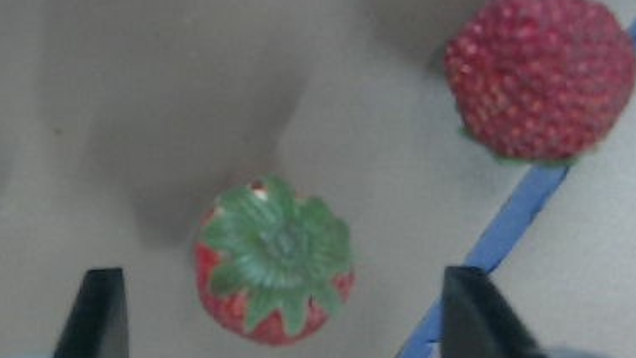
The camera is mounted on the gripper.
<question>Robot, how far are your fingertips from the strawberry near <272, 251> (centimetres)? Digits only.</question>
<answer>1.2</answer>
